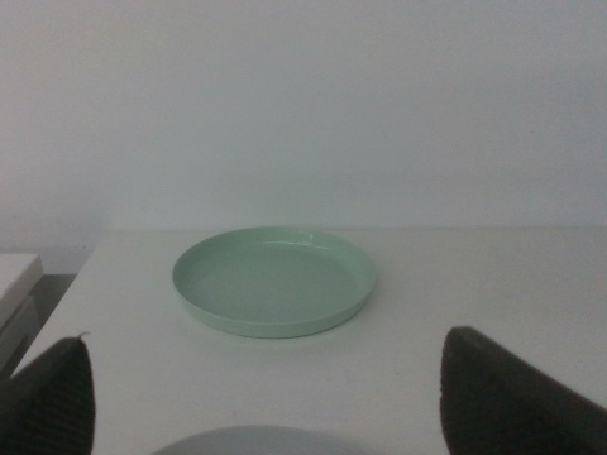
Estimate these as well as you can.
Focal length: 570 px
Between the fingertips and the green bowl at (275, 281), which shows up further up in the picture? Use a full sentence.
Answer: The green bowl at (275, 281) is further up in the picture.
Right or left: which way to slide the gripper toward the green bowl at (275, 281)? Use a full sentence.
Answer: From the hand's current position, the green bowl at (275, 281) is to the right.
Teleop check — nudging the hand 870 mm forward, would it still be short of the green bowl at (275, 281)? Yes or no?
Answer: No.
